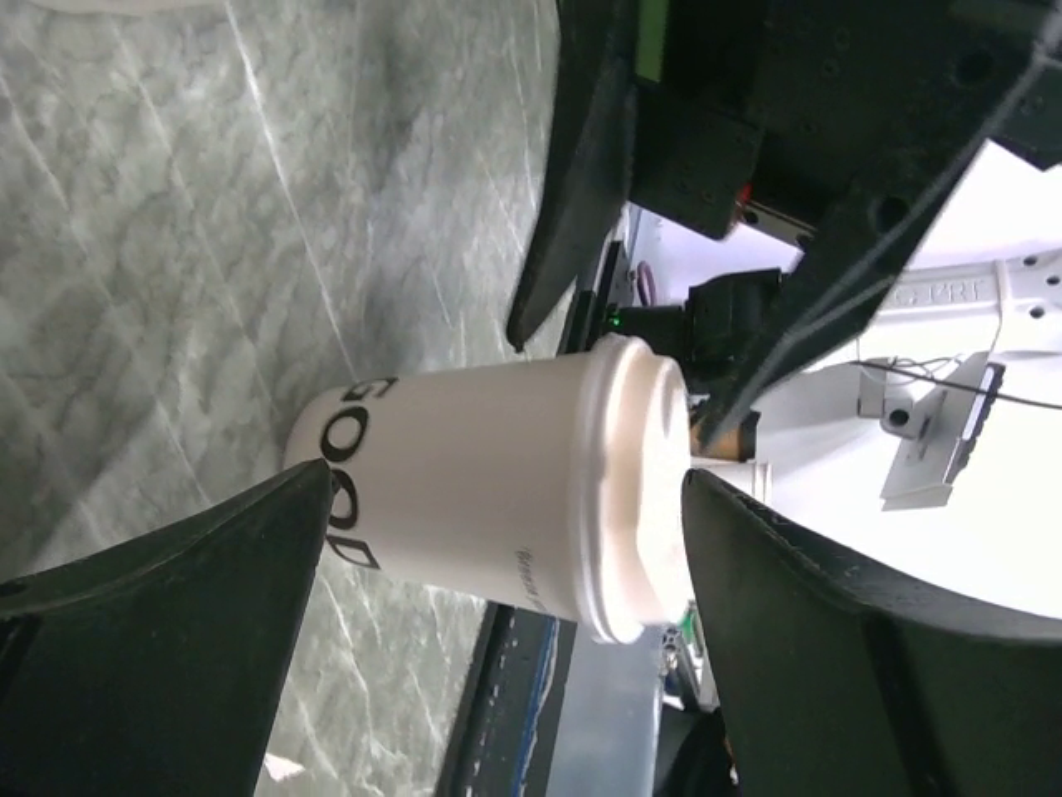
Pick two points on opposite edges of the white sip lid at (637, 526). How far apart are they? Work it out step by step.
Real size ≈ 8.0 cm
Opposite edges: (633, 339), (640, 634)
Size in pixels = √((640 - 633)² + (634 - 339)²) = 295 px
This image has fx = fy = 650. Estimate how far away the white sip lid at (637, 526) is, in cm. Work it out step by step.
Distance from the camera = focal length · real size / size in pixels = 650 · 8.0 / 295 = 17.6 cm
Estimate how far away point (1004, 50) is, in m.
0.13
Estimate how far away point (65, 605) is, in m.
0.07
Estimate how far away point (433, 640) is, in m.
0.30
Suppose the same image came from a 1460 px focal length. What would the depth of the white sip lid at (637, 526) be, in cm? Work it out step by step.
Distance from the camera = focal length · real size / size in pixels = 1460 · 8.0 / 295 = 39.6 cm
